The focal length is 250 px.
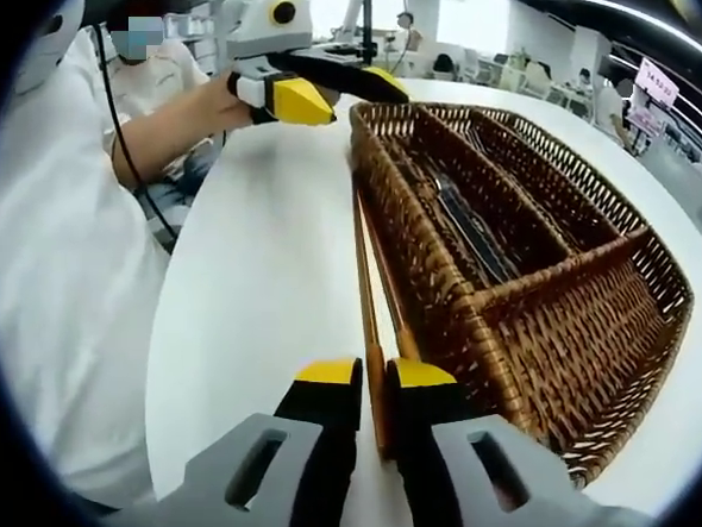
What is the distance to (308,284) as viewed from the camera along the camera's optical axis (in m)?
0.159

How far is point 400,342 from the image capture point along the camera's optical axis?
0.428 feet

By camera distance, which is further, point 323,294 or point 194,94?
point 194,94

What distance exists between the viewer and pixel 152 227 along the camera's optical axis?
35.2 centimetres

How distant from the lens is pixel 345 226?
0.633 ft

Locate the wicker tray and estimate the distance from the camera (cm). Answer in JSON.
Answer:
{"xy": [534, 301], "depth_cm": 11.7}

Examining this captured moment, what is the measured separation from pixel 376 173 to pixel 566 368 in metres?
0.189

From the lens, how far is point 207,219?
0.678 feet

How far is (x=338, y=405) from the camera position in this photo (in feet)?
0.235

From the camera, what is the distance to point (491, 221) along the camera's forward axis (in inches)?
6.77

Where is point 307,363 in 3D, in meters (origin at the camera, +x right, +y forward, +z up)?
(-0.024, 0.126, -0.053)

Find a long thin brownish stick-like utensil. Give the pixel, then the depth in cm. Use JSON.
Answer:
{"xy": [364, 271], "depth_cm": 16.4}

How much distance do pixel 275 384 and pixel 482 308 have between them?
0.107 metres

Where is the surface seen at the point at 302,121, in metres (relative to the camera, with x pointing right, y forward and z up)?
(-0.033, 0.144, 0.091)

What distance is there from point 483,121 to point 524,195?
178 mm

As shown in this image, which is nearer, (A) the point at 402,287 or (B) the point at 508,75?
(A) the point at 402,287

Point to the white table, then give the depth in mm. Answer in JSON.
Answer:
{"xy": [255, 295], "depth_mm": 155}

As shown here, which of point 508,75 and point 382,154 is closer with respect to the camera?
point 382,154

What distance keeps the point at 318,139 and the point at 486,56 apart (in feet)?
12.478

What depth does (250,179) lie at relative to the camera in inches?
9.67
